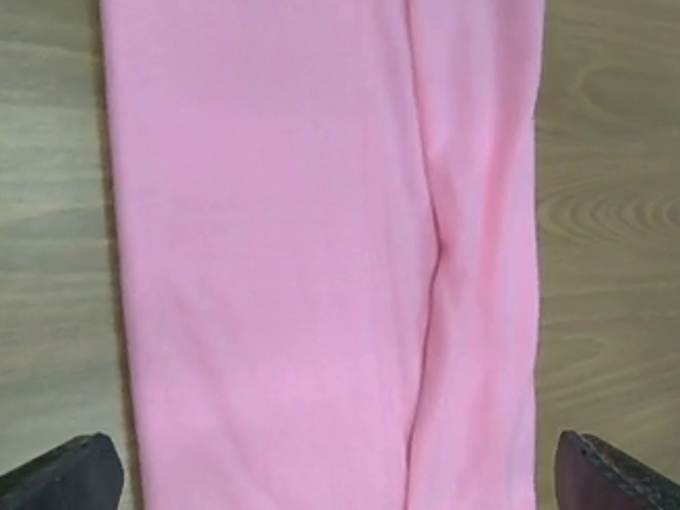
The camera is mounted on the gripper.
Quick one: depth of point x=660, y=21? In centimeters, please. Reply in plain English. Point x=660, y=21 appears at a camera distance of 47.9 cm.
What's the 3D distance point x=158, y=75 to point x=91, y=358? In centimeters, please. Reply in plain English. The direct distance between point x=158, y=75 and point x=91, y=358 works out to 9.3 cm.
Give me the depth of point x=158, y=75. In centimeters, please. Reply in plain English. The distance between the lens and point x=158, y=75 is 27.2 cm.
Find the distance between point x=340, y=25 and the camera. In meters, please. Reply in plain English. The camera sees point x=340, y=25 at a depth of 0.322 m.
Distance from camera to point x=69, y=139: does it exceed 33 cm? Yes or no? No.
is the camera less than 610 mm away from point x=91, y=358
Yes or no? Yes.
